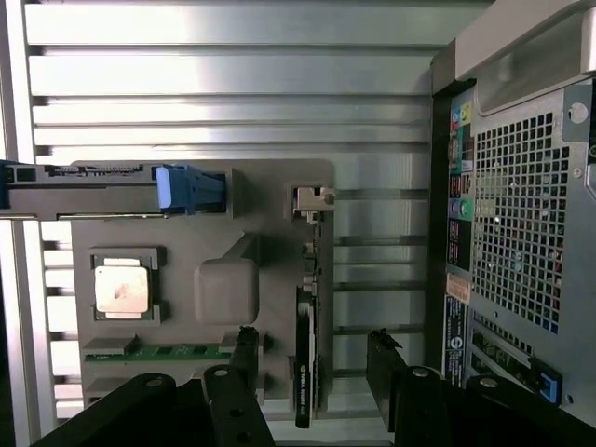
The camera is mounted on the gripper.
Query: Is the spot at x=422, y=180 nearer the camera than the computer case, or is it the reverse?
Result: The computer case is nearer the lens.
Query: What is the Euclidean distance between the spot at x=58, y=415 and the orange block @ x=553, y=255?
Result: I can't answer that: there isn't an orange block in the photo.
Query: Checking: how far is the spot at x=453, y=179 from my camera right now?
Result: The spot at x=453, y=179 sits about 289 millimeters away.
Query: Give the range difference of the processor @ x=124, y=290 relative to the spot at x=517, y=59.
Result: The processor @ x=124, y=290 sits 73 millimeters further back.
